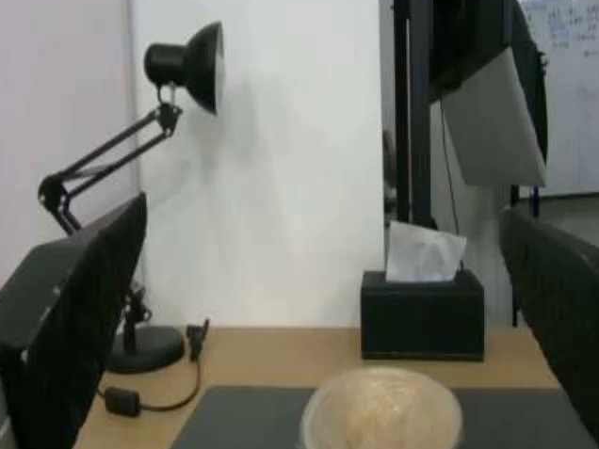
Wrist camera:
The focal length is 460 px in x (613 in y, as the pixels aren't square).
Operator: Along its longest axis, how long is the black tissue box located at [432, 322]?
Robot: About 0.197 m
Operator: Tell me which of the beige shallow bowl located at [381, 427] and the black tissue box located at [432, 322] is more distant from the lens.
Robot: The black tissue box
